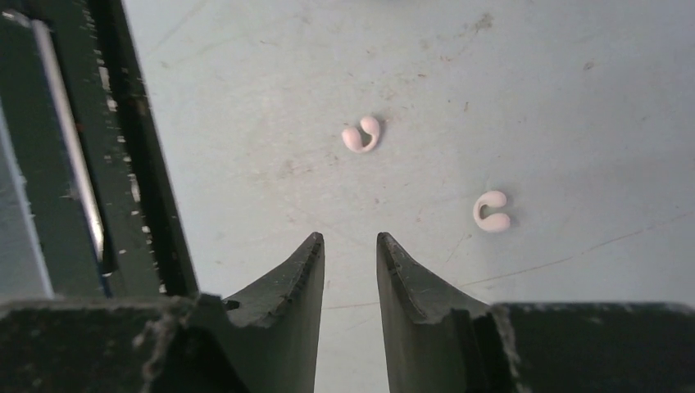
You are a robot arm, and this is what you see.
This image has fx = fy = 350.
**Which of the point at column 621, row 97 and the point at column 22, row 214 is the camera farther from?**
the point at column 22, row 214

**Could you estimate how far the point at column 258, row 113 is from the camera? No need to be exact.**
roughly 274 mm

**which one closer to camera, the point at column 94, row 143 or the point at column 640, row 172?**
the point at column 640, row 172

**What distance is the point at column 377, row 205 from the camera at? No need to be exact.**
roughly 260 mm

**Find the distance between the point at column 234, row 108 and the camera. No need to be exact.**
roughly 278 mm

